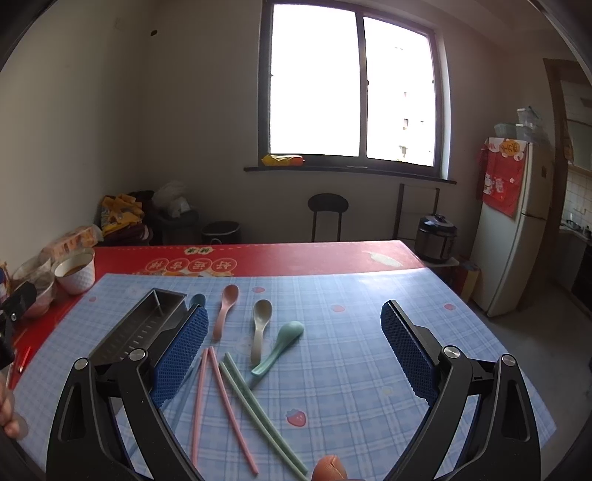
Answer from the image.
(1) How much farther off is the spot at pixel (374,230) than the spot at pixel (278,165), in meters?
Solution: 0.22
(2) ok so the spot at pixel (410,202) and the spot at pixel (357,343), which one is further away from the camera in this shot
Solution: spot at pixel (410,202)
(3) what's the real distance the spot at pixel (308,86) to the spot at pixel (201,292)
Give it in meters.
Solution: 1.45
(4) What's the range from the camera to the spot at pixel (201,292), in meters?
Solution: 0.49
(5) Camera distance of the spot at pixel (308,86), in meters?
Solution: 1.27
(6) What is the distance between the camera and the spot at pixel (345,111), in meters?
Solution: 1.35
